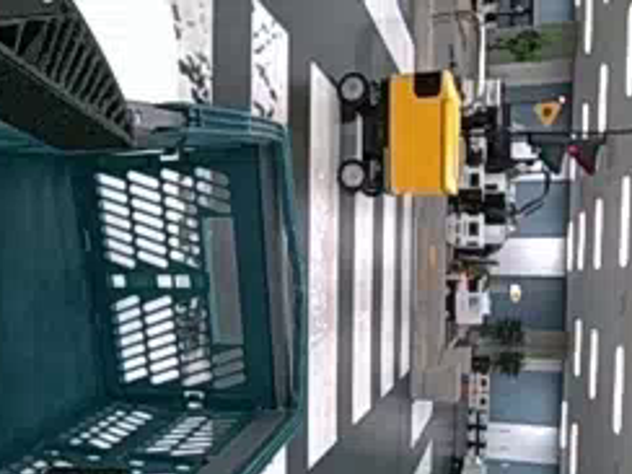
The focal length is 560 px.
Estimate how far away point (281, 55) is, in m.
2.610
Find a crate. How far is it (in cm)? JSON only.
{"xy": [91, 332], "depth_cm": 40.4}
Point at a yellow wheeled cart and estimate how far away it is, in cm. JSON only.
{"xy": [407, 107], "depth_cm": 338.1}
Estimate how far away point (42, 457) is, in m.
0.345
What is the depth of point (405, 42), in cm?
549.5
